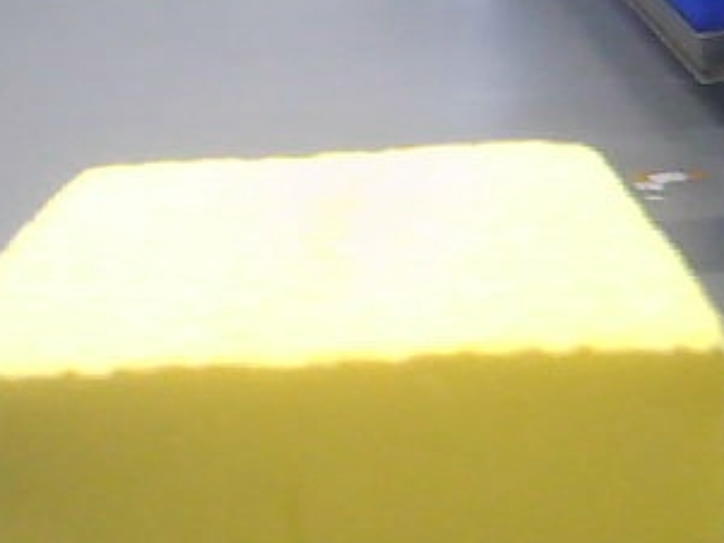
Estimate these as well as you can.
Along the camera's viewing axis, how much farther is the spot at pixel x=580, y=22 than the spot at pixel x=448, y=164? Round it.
9 feet.
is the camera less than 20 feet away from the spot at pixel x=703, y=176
Yep.
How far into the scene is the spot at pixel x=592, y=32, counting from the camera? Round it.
9 feet.
